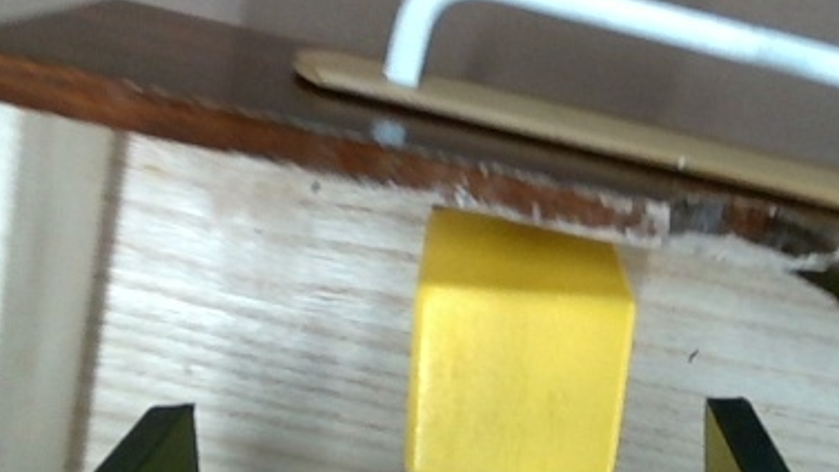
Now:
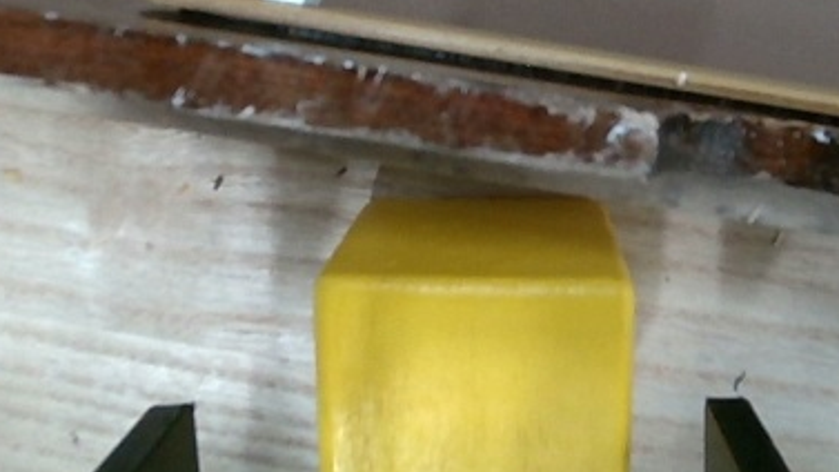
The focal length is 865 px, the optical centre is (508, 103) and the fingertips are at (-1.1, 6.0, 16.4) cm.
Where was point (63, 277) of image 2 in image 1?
[188, 250]
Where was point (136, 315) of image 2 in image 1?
[243, 281]
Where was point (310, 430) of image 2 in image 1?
[371, 374]
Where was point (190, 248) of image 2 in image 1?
[289, 234]
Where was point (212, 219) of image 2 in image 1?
[309, 214]
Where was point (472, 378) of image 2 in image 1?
[521, 357]
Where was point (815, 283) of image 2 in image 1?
[756, 289]
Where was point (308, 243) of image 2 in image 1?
[381, 237]
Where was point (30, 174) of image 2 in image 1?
[168, 172]
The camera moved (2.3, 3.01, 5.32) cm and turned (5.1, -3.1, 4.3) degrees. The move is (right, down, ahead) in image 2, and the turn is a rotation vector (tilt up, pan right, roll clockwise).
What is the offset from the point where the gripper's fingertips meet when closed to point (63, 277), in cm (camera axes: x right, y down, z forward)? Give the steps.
In image 1: (188, 250)
Lens distortion: small
Without the rotation = (188, 250) rotated by (-5.1, 3.1, -4.3) degrees = (249, 349)
Parallax in x = 249 − 63 = 186 px
Pixels from centre = 249 − 508 = -259 px
Depth = (focal length × move right − pixels from centre × move ahead) ÷ parallax = (865 × 2.3 − (-259) × 5.32) ÷ 186 = (1989.5 − (-1377.88)) ÷ 186 = 3367.38 ÷ 186 = 18.1 cm
Right of the camera = (x − centre x) × depth ÷ focal length = (63 − 508) × 18.1 ÷ 865 = -9.3 cm
Down from the camera = (y − centre y) × depth ÷ focal length = (277 − 103) × 18.1 ÷ 865 = 3.6 cm
Offset = (right, down, depth) − fingertips = (-9.3, 3.6, 18.1) − (-1.1, 6.0, 16.4) = (-8.2, -2.4, 1.7) cm
Between the fingers? no
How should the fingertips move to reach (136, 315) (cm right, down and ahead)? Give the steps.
In image 1: (243, 281)
Lens distortion: small
Without the rotation = (243, 281) rotated by (-5.1, 3.1, -4.3) degrees = (305, 378)
Parallax in x = 305 − 136 = 169 px
Pixels from centre = 305 − 508 = -203 px
Depth = (focal length × move right − pixels from centre × move ahead) ÷ parallax = (865 × 2.3 − (-203) × 5.32) ÷ 169 = (1989.5 − (-1079.96)) ÷ 169 = 3069.46 ÷ 169 = 18.2 cm
Right of the camera = (x − centre x) × depth ÷ focal length = (136 − 508) × 18.2 ÷ 865 = -7.8 cm
Down from the camera = (y − centre y) × depth ÷ focal length = (315 − 103) × 18.2 ÷ 865 = 4.5 cm
Offset = (right, down, depth) − fingertips = (-7.8, 4.5, 18.2) − (-1.1, 6.0, 16.4) = (-6.7, -1.5, 1.8) cm
Between the fingers? no
